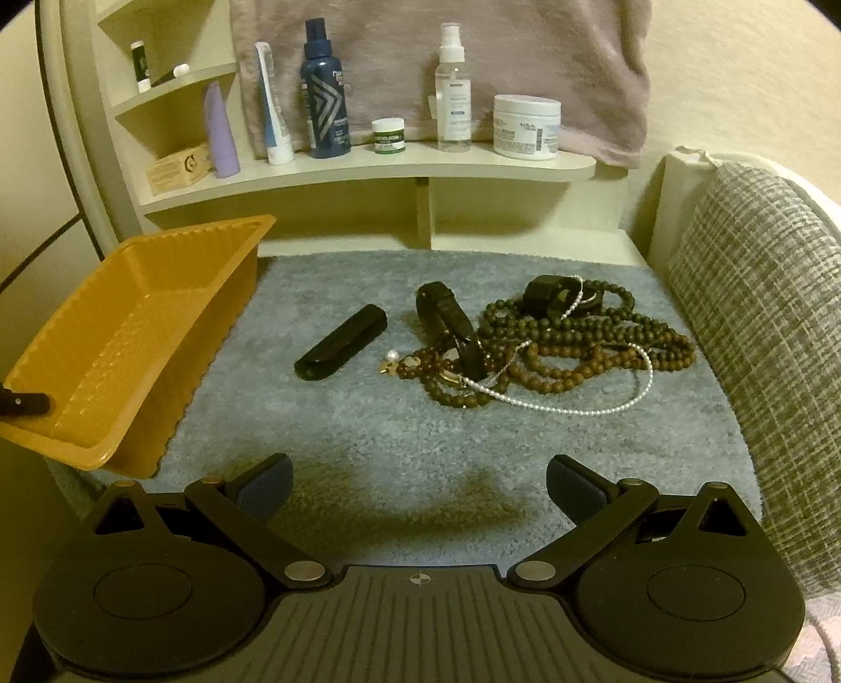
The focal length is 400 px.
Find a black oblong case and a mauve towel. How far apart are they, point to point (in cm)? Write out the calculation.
Black oblong case: at (339, 342), depth ≈ 27.3 cm
Mauve towel: at (473, 53), depth ≈ 28.9 cm
Gap in the image plane ≈ 30.5 cm
Depth gap = 28.9 - 27.3 = 1.6 cm
Distance = sqrt(gap in the image plane^2 + depth gap^2) = sqrt(30.5^2 + 1.6^2) = 30.5 cm
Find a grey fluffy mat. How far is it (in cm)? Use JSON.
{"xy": [368, 421], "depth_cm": 24.1}
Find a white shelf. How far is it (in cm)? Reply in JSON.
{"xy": [368, 168], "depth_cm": 31.9}
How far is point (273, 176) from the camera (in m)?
0.33
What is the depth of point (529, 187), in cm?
39.9
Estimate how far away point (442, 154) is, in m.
0.33
